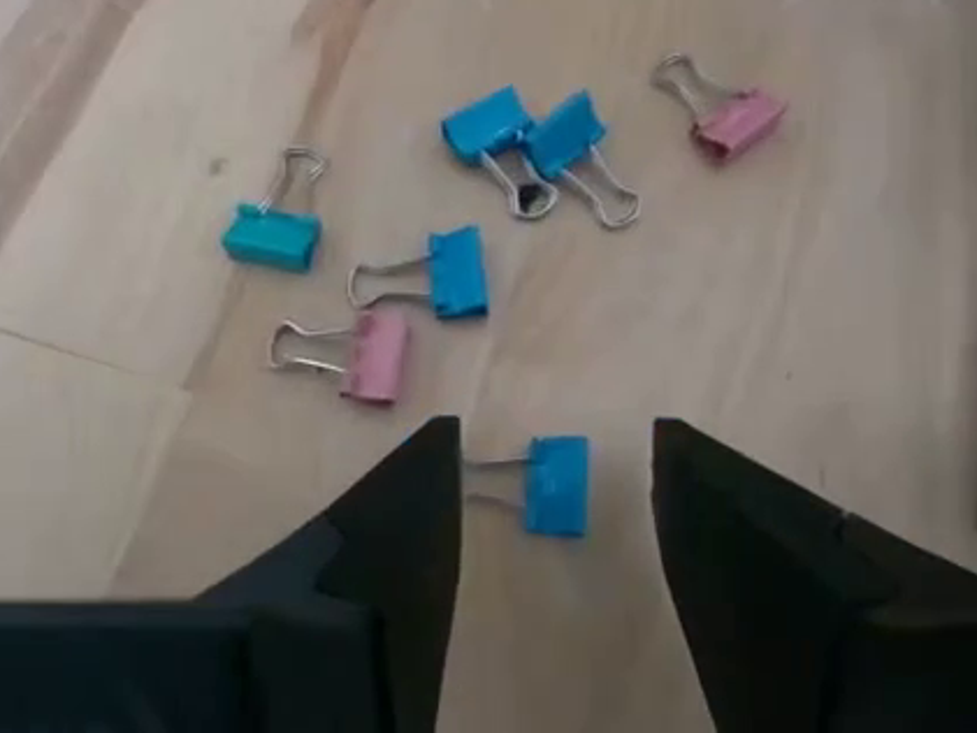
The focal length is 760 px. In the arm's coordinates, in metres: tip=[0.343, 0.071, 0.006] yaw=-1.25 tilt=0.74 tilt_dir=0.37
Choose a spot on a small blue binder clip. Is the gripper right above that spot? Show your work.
Small blue binder clip: at (272, 237)
Spot straight below the gripper: (548, 465)
Offset right in the picture ≈ -0.048 m
Offset up in the picture ≈ 0.040 m
Picture right, in the arm's axes = (cos(yaw), sin(yaw)) = (cos(-1.25), sin(-1.25)) = (0.315, -0.949)
Picture up, in the arm's axes = (-sin(yaw), cos(yaw)) = (0.949, 0.315)
Move = offset right * picture right + offset up * picture up = -0.048 * (0.315, -0.949) + 0.040 * (0.949, 0.315) = (0.023, 0.058) m
New position = tip + move = (0.343, 0.071) + (0.023, 0.058) = (0.366, 0.129) m
Distance to move = sqrt(0.023^2 + 0.058^2) = 0.062 m
Lined up (within 0.02 m)? 0.062 >= 0.02, so no
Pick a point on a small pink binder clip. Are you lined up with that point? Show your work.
Small pink binder clip: at (379, 330)
Spot straight below the gripper: (548, 465)
Offset right in the picture ≈ -0.028 m
Offset up in the picture ≈ 0.023 m
Picture right, in the arm's axes = (cos(yaw), sin(yaw)) = (cos(-1.25), sin(-1.25)) = (0.315, -0.949)
Picture up, in the arm's axes = (-sin(yaw), cos(yaw)) = (0.949, 0.315)
Move = offset right * picture right + offset up * picture up = -0.028 * (0.315, -0.949) + 0.023 * (0.949, 0.315) = (0.013, 0.034) m
New position = tip + move = (0.343, 0.071) + (0.013, 0.034) = (0.356, 0.105) m
Distance to move = sqrt(0.013^2 + 0.034^2) = 0.036 m
Lined up (within 0.02 m)? 0.036 >= 0.02, so no
